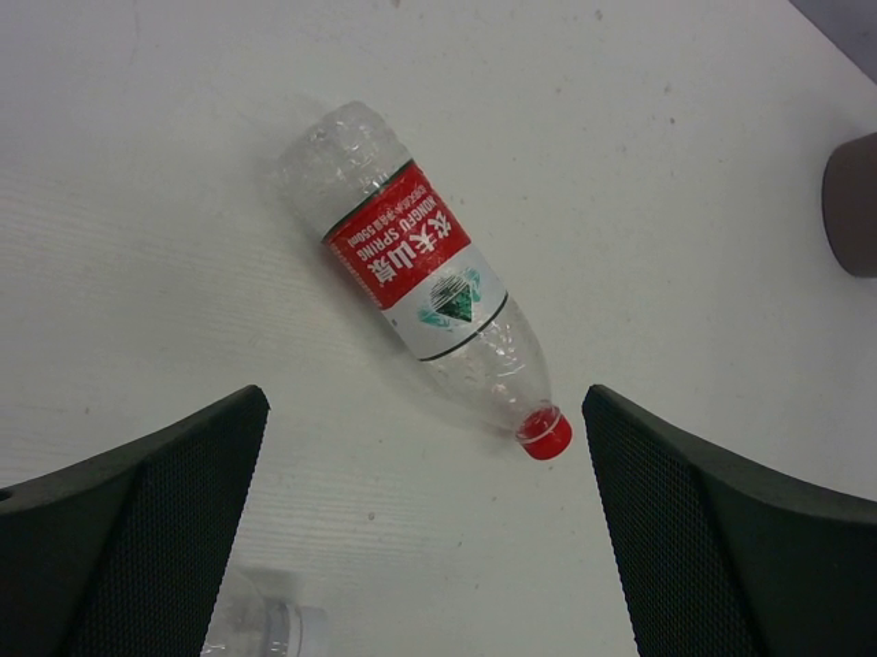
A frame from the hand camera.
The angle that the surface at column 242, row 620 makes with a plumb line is 21 deg.
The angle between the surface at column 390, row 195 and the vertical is 77 deg.
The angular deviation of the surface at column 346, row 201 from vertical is 46 deg.
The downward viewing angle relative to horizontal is 61 deg.
